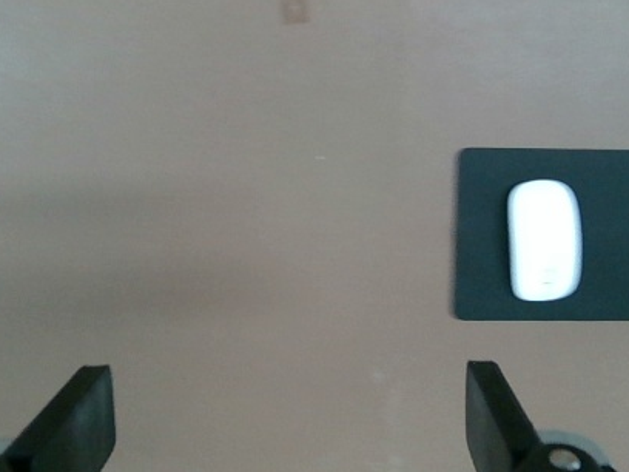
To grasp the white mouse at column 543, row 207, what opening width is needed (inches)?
About 2.5 in, judging by the image.
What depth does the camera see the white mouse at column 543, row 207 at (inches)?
Approximately 21.1 in.
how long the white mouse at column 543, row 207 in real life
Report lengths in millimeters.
110 mm, roughly.
